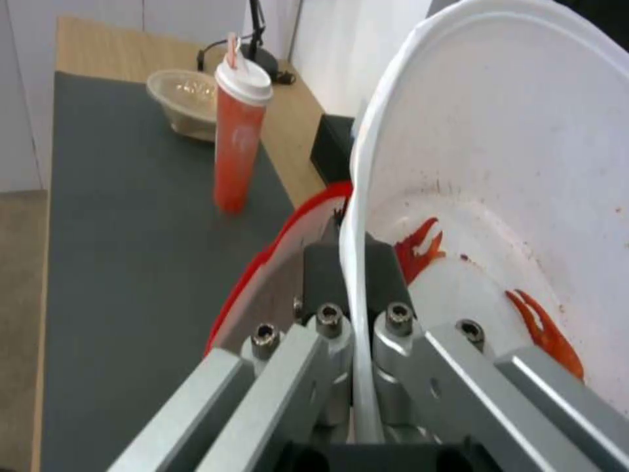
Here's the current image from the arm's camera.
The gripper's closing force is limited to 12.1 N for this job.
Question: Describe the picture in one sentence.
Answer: A metal gripper holds the rim of a white container with red crustacean claws inside, above a table with a dark mat, a lidded cup of red drink and a small bowl.

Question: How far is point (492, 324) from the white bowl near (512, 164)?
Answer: ~7 centimetres

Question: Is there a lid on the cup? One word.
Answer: Yes

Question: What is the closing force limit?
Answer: The closing force limit is 12.1 N.

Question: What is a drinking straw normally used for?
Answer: It is used for sipping a drink.

